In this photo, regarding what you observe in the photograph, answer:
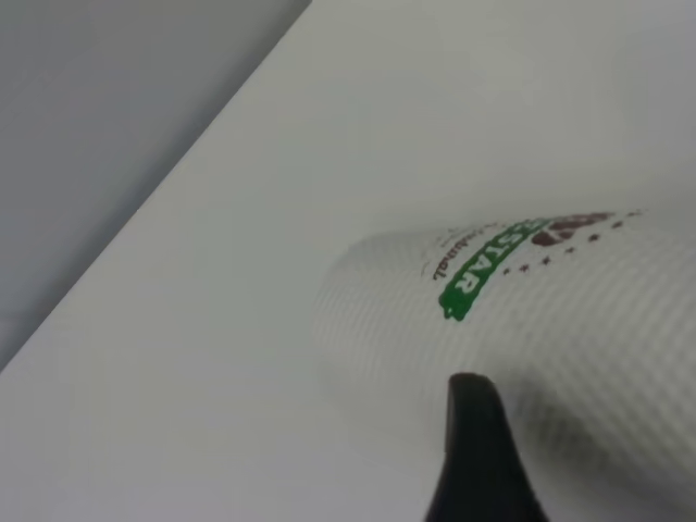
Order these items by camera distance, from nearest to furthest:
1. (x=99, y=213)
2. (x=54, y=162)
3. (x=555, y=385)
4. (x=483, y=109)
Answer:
(x=555, y=385) < (x=483, y=109) < (x=54, y=162) < (x=99, y=213)

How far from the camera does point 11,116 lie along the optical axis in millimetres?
329

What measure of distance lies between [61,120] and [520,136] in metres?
0.237

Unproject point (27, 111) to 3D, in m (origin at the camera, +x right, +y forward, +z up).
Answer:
(-0.162, 0.332, 0.078)

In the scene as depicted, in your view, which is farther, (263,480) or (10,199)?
(10,199)

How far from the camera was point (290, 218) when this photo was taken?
306 mm

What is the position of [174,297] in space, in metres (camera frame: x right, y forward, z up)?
(-0.097, 0.357, -0.015)

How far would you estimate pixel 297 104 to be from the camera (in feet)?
1.016

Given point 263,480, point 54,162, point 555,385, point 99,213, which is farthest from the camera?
point 99,213

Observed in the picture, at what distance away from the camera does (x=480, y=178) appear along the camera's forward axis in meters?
0.246

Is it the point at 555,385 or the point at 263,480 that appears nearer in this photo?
the point at 555,385

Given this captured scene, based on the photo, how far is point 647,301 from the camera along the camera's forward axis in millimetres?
124

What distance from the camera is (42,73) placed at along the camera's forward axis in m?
0.321

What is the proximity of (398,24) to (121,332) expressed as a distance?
9.17 inches

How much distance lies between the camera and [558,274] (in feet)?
0.459

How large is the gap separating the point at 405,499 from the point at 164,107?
0.244m

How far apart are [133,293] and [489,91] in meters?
0.236

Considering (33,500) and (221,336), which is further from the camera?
(33,500)

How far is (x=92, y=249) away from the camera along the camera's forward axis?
427 mm

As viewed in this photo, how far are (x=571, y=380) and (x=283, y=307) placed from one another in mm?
191

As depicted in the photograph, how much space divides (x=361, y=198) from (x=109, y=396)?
207mm

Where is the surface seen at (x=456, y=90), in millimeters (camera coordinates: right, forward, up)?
(38, 255, 68)

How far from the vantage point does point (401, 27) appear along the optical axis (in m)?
0.275
